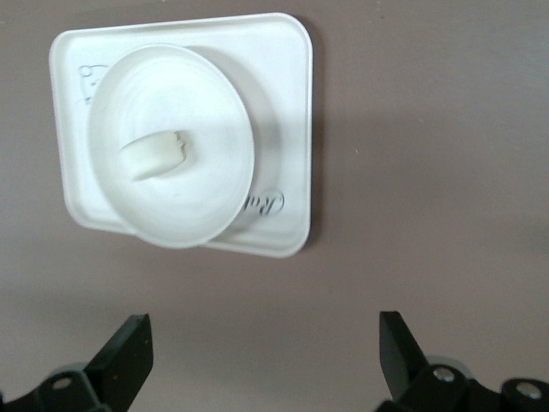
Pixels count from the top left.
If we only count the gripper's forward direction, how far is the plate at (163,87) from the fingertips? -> 0.249 m.
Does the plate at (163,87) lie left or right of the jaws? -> Left.
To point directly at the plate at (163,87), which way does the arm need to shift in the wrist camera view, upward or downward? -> Up.
